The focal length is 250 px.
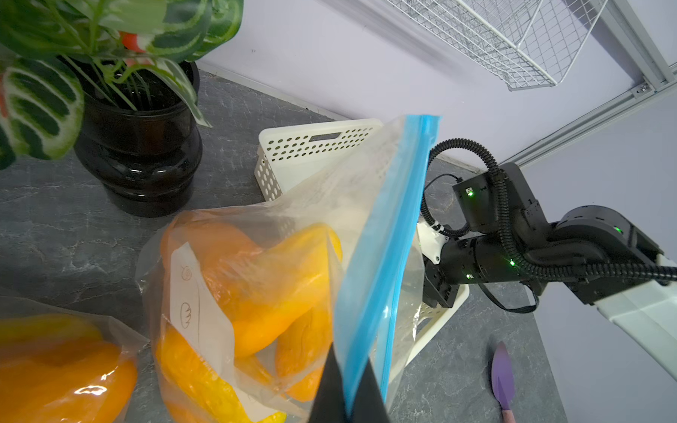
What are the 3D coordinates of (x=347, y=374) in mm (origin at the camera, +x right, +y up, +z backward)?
(3, -45, -75)

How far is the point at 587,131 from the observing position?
2.162ft

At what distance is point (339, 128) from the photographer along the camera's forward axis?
0.427 metres

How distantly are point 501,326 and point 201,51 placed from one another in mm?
707

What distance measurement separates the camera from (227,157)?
0.397m

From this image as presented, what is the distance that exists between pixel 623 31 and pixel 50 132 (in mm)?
754

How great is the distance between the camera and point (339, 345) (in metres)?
0.084

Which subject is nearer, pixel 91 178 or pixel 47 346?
pixel 47 346

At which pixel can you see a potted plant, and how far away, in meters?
[141, 156], 0.225 meters

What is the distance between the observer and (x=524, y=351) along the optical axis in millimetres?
583

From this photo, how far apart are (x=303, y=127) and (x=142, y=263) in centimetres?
26.2

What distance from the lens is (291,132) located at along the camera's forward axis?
14.61 inches

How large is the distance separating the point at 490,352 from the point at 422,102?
1.730 feet

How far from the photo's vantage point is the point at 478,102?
593 millimetres

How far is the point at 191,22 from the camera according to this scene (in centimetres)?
13.8

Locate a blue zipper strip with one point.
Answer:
(387, 242)

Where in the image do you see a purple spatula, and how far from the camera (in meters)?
(501, 375), 0.506 meters

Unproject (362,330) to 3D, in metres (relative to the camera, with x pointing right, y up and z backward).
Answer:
(0.008, -0.036, -0.083)

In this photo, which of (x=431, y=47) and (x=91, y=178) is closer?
(x=91, y=178)
